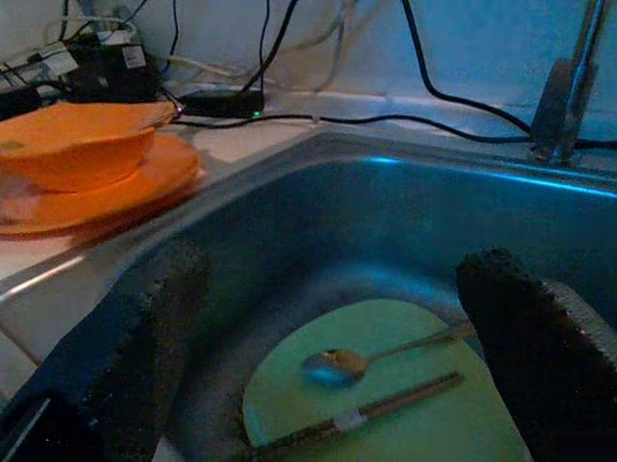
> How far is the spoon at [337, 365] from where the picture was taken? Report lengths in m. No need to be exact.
0.35 m
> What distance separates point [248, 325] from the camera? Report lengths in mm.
394 mm
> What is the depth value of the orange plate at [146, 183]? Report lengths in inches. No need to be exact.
15 in
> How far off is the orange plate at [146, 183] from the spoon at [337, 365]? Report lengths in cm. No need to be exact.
25 cm
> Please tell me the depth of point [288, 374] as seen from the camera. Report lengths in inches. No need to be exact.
14 in
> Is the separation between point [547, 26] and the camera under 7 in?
no
